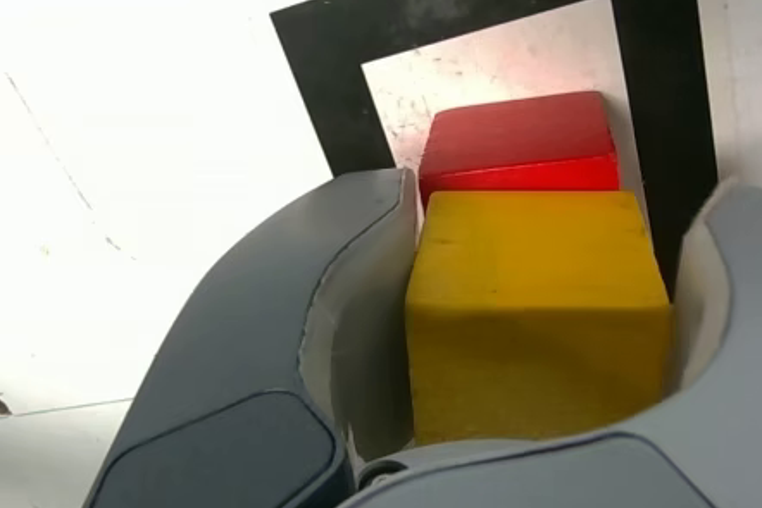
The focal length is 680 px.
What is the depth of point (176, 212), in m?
0.199
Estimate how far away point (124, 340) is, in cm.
22.7
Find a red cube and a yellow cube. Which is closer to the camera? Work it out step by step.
Red cube: at (538, 143), depth ≈ 14.2 cm
Yellow cube: at (538, 307), depth ≈ 10.4 cm
Comparison: 10.4 < 14.2
Closer to the camera: yellow cube
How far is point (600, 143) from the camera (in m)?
0.136
